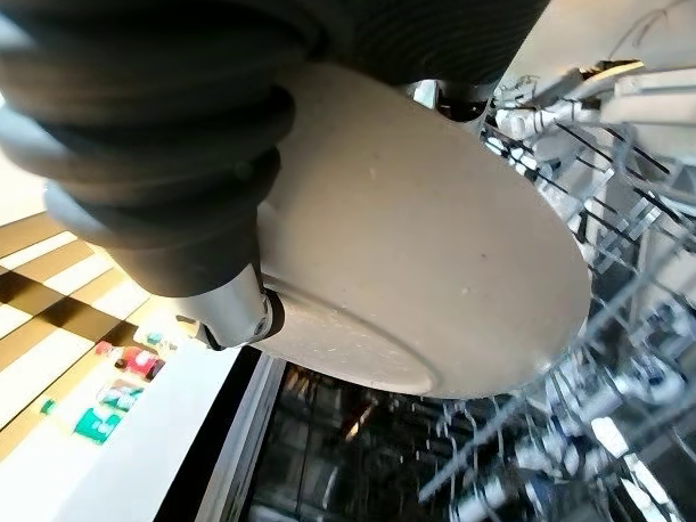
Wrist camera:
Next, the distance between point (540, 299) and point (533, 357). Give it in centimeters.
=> ~2.2 cm.
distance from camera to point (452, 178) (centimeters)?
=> ~8.2 cm.
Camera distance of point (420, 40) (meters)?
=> ~0.077 m.
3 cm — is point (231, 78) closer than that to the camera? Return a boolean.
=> False
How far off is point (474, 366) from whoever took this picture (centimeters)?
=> ~11.1 cm.
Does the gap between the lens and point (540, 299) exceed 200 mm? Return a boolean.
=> False
